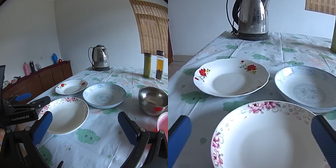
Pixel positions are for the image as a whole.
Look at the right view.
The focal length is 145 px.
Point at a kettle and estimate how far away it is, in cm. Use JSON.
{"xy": [253, 16], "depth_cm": 66.3}
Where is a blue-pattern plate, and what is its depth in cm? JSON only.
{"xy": [311, 88], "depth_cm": 33.3}
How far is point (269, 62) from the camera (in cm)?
47.0
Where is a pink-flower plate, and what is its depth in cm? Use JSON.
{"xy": [269, 157], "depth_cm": 18.2}
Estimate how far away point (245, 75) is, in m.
0.38
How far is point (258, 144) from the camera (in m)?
0.20
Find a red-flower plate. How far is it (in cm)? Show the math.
Pixel: (231, 78)
Edges: (193, 81), (269, 73)
Size in the image = √((269 − 193)² + (81 − 73)²) = 76 px
True size ≈ 17.8 cm
Depth = focal length × true size ÷ size in the image = 145 × 17.8 ÷ 76 = 34.0 cm
